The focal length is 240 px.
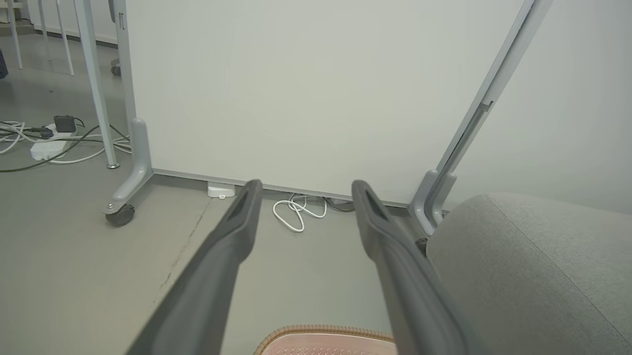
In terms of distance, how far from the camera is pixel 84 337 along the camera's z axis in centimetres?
42.9

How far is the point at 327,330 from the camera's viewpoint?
404 mm

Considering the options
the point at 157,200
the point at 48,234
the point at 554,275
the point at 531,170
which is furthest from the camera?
the point at 531,170

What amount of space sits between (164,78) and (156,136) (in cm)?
18.5

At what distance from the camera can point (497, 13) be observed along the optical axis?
23.75 inches

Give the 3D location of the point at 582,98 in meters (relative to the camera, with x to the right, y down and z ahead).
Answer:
(0.849, -0.228, 0.722)

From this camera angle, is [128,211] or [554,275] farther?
[128,211]

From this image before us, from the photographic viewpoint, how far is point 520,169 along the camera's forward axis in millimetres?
864

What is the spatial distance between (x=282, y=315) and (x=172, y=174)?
0.569 m

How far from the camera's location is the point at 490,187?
90.1cm

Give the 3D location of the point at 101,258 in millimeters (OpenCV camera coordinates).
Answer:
(-522, 215, 567)

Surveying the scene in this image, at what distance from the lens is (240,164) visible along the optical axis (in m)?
0.791

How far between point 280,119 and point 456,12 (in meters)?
0.541

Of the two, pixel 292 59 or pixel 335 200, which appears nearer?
pixel 292 59

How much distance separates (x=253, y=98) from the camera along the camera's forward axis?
2.234 feet

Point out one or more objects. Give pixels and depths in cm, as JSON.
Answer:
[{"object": "seat", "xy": [518, 262], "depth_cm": 42.0}]

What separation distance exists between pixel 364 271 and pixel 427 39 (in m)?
0.672

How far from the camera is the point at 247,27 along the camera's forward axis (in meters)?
0.589
